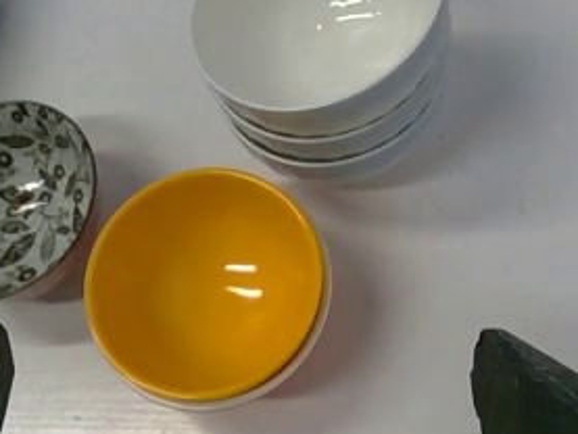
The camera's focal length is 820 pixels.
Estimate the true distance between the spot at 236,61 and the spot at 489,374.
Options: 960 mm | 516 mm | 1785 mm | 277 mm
277 mm

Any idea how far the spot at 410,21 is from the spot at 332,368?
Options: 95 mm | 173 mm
173 mm

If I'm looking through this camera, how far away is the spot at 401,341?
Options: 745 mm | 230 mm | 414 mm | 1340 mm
414 mm

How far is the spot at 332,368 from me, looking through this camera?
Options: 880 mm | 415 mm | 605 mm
415 mm

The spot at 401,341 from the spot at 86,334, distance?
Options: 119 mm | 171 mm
171 mm

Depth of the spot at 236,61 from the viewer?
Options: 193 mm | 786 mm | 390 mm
390 mm

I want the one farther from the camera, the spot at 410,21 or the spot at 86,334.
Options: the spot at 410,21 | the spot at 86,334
the spot at 86,334

